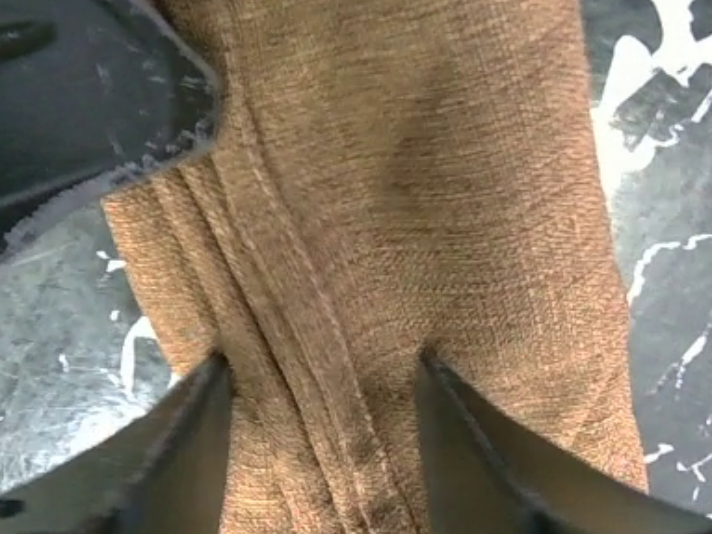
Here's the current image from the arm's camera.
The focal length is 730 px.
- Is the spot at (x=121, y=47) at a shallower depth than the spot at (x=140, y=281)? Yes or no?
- yes
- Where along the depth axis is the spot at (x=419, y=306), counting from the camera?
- 13.3 centimeters
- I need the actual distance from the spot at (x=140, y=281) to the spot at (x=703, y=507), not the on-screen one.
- 14.9 centimeters
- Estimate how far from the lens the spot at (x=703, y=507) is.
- 18.5 centimeters
